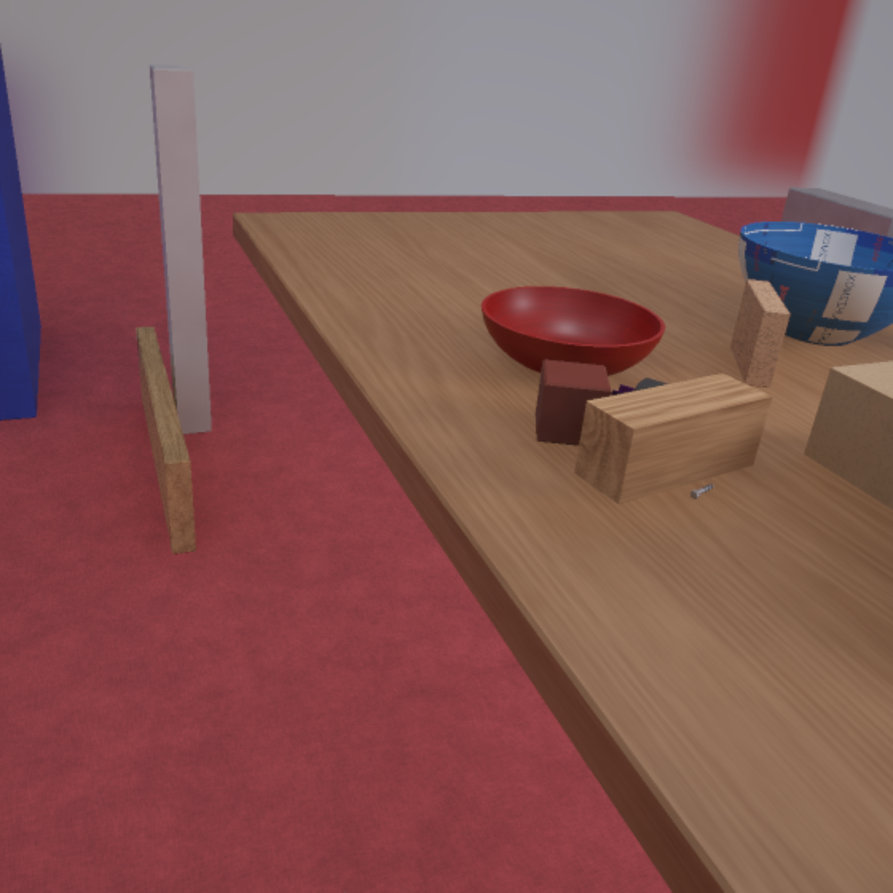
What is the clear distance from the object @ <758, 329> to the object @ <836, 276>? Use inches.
0.6 inches
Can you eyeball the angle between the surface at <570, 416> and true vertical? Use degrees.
0 deg
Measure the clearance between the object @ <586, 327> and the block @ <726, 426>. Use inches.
2.8 inches
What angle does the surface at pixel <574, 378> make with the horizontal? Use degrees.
2 deg
